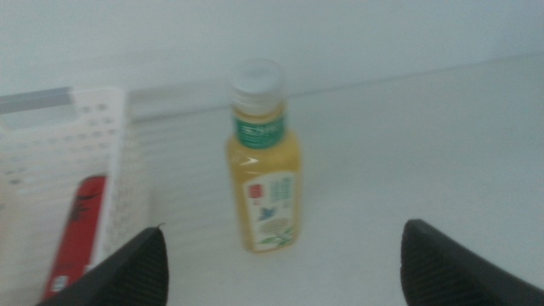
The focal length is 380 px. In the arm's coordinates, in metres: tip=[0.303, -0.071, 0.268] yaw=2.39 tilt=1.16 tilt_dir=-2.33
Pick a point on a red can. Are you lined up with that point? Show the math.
Red can: pixel (77, 234)
Going straight down, the gripper lands: below the image
Error right in the image ≈ -0.188 m
Error up in the image ≈ 0.141 m
Image right, in the arm's axes = (cos(yaw), sin(yaw)) = (cos(2.39), sin(2.39)) = (-0.731, 0.683)
Image up, in the arm's axes = (-sin(yaw), cos(yaw)) = (-0.683, -0.731)
Move = error right × image right + error up × image up = -0.188 × (-0.731, 0.683) + 0.141 × (-0.683, -0.731) = (0.041, -0.231) m
Goal = tip + move = (0.303, -0.071) + (0.041, -0.231) = (0.344, -0.302) m
Distance to move = √(0.041² + (-0.231)²) = 0.235 m
Lined up (within 0.02 m)? 0.235 ≥ 0.02, so no
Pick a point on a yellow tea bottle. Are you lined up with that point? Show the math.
Yellow tea bottle: pixel (264, 166)
Going straight down, the gripper lands: below the image
Error right in the image ≈ -0.011 m
Error up in the image ≈ 0.141 m
Image right, in the arm's axes = (cos(yaw), sin(yaw)) = (cos(2.39), sin(2.39)) = (-0.731, 0.683)
Image up, in the arm's axes = (-sin(yaw), cos(yaw)) = (-0.683, -0.731)
Move = error right × image right + error up × image up = -0.011 × (-0.731, 0.683) + 0.141 × (-0.683, -0.731) = (-0.088, -0.111) m
Goal = tip + move = (0.303, -0.071) + (-0.088, -0.111) = (0.215, -0.182) m
Distance to move = √((-0.088)² + (-0.111)²) = 0.142 m
Lined up (within 0.02 m)? 0.142 ≥ 0.02, so no
